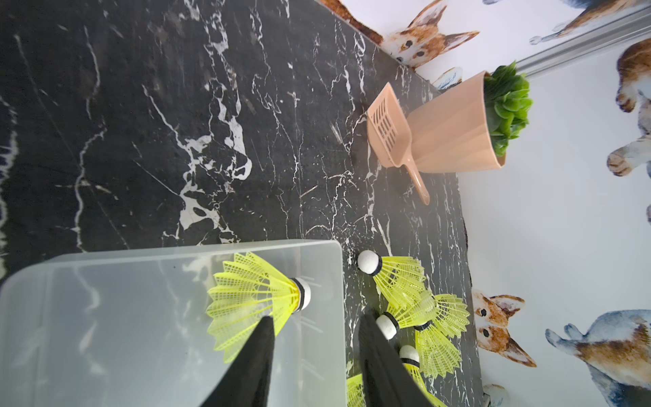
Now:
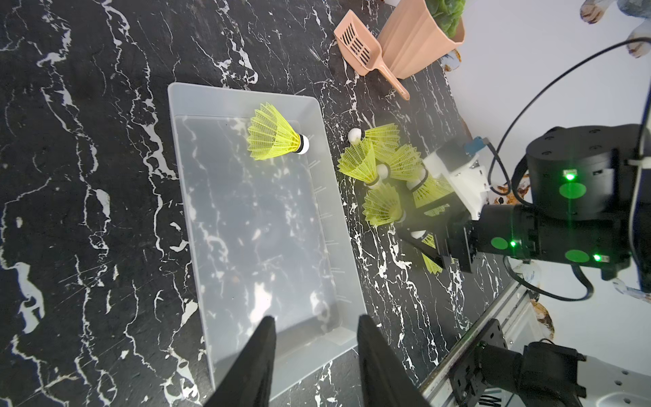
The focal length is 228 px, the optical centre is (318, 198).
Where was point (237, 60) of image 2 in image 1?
[223, 137]
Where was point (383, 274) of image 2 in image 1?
out of view
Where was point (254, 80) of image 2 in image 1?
[244, 174]
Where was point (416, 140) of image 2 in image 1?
[424, 251]
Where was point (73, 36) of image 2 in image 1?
out of view
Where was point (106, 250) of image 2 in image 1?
out of view
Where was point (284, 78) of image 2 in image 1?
[290, 171]
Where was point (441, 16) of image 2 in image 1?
[499, 138]
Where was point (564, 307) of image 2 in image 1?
out of view
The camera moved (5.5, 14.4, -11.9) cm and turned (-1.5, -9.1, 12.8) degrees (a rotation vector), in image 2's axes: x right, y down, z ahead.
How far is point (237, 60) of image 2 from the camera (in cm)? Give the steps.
Match in image 1: (223, 137)
Lens distortion: small, but non-square pixels can throw off triangulation
Depth ≈ 31.7 cm
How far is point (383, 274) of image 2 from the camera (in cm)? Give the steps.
Match in image 1: out of view, so can't triangulate
Depth ≈ 37.2 cm
